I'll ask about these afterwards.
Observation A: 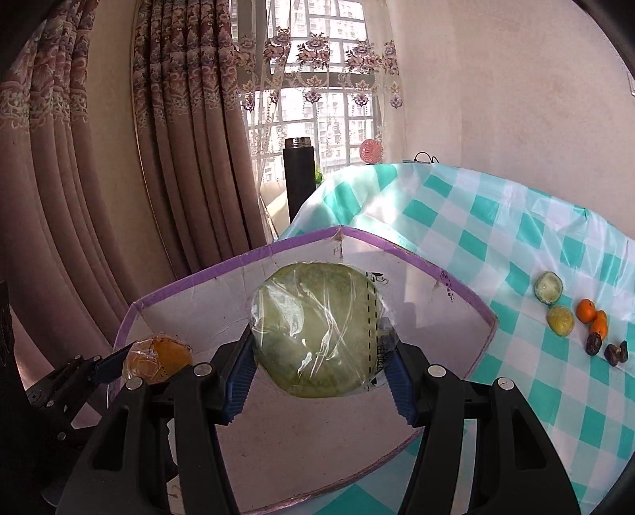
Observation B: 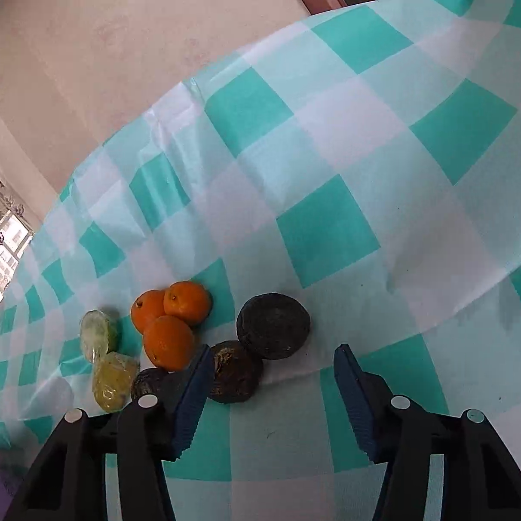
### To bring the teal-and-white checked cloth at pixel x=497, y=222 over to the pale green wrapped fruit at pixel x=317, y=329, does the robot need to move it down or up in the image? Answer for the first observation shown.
Down.

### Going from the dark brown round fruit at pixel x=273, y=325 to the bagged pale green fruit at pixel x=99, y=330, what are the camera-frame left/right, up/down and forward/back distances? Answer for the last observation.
19.1 cm to the left, 2.9 cm down, 10.0 cm forward.

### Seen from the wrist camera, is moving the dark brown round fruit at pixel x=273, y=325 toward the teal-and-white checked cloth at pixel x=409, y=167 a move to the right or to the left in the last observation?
Right.

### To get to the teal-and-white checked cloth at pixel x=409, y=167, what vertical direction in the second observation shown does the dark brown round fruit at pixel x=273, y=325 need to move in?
Up.

